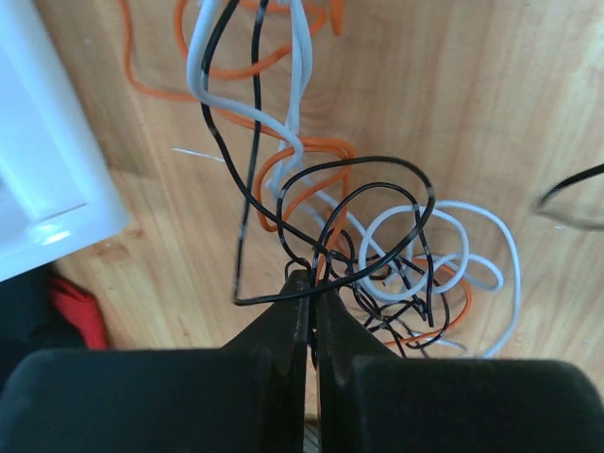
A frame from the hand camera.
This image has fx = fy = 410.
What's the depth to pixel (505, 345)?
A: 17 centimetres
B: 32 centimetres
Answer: A
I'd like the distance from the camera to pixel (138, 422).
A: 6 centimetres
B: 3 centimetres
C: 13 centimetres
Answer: B
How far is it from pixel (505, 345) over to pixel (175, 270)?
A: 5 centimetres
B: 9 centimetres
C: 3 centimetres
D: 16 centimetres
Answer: D
